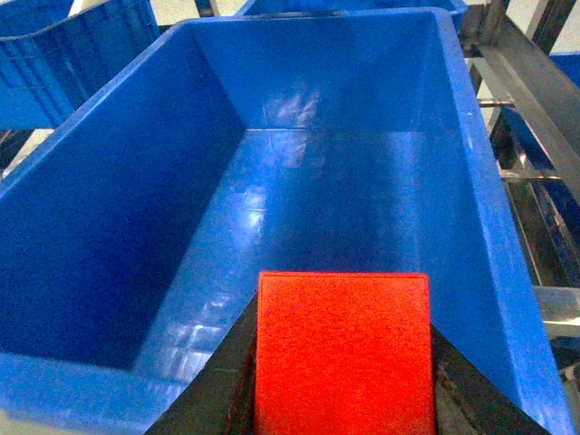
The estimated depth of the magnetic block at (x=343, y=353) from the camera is 7.1 cm.
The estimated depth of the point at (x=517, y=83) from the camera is 70.0 cm.
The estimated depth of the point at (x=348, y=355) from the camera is 7.1 cm.
